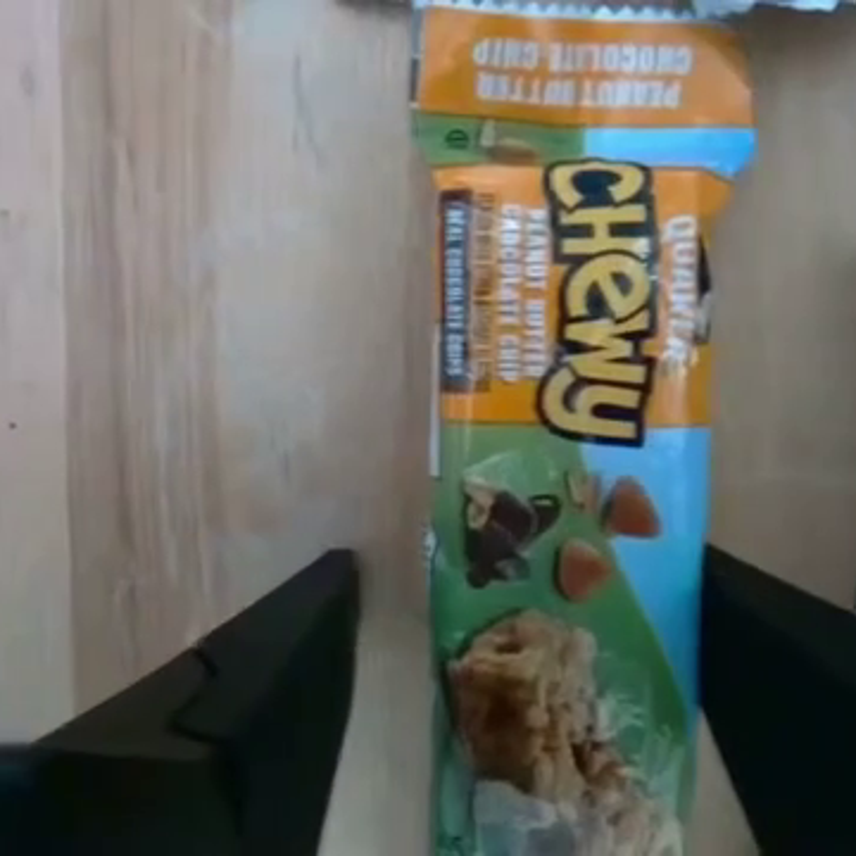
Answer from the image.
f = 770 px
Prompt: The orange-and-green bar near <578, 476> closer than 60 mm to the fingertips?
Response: yes

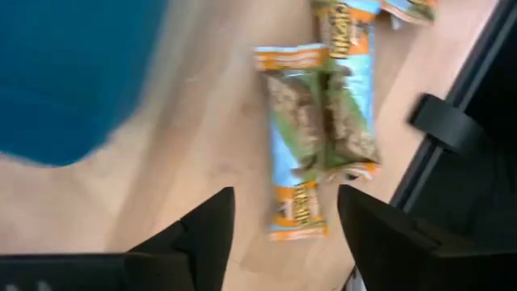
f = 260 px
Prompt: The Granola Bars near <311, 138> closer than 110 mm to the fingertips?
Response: yes

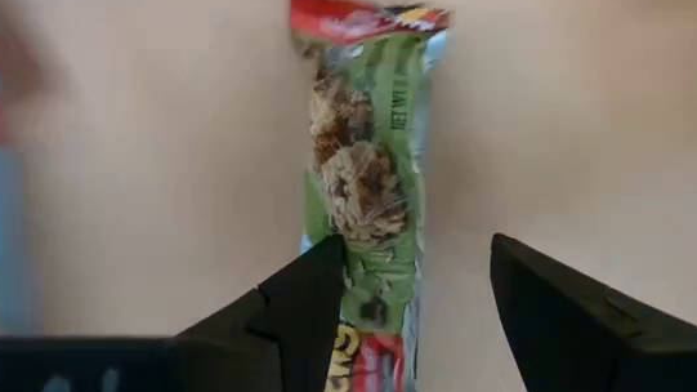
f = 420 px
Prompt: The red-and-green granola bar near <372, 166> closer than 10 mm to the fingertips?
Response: no

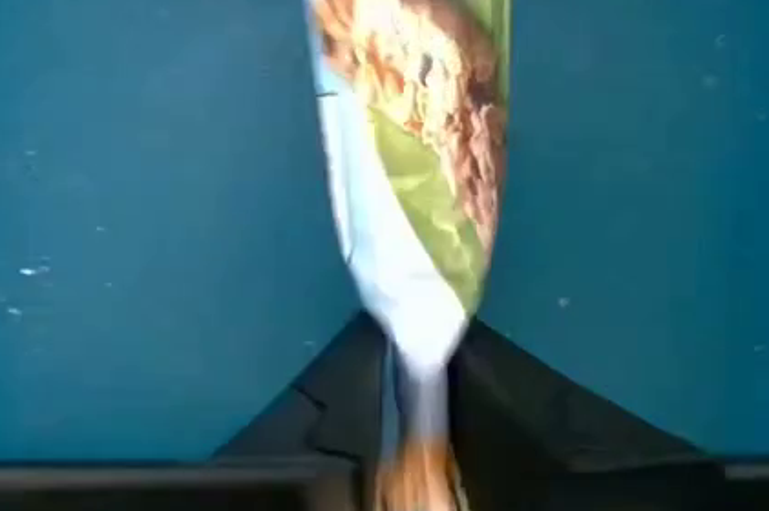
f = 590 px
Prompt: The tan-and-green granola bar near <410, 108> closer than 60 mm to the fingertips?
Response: yes

